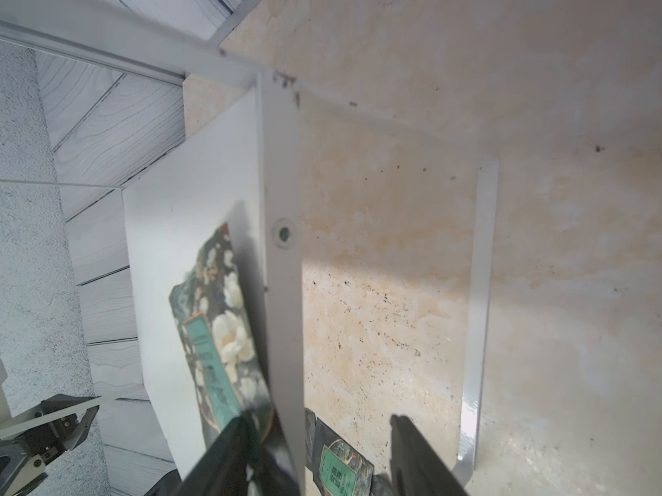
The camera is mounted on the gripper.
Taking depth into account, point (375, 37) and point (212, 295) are 240 millimeters apart.
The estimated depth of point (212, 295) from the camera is 97 millimeters.
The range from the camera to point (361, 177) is 258 millimeters.
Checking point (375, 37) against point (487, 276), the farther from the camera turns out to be point (375, 37).
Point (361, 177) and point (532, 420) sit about 205 millimeters from each other.
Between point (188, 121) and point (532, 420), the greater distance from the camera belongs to point (188, 121).
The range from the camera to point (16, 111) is 495 millimeters.
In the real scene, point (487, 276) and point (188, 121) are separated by 654 millimeters, point to point.
